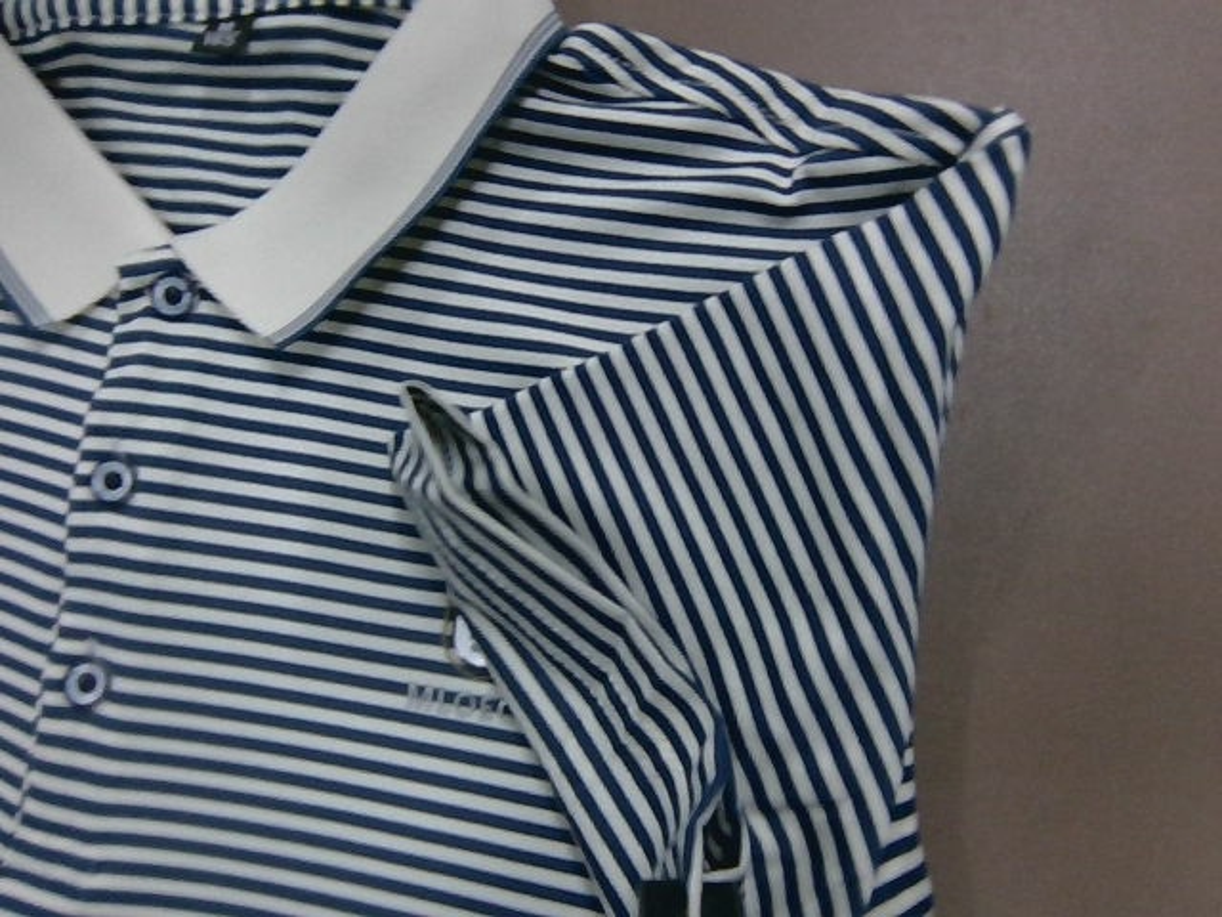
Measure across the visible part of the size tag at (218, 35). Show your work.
Actual size ≈ 1.3 cm
Endpoints: (201, 35), (249, 35)
Size in the image = 249 − 201 = 48 px
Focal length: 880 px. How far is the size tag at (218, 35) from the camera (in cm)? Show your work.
Depth = focal length × actual size ÷ size in the image = 880 × 1.3 ÷ 48 = 23.8 cm
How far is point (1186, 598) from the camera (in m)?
0.19
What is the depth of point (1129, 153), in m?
0.21
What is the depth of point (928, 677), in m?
0.19
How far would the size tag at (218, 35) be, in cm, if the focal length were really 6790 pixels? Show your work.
Depth = focal length × actual size ÷ size in the image = 6790 × 1.3 ÷ 48 = 183.9 cm
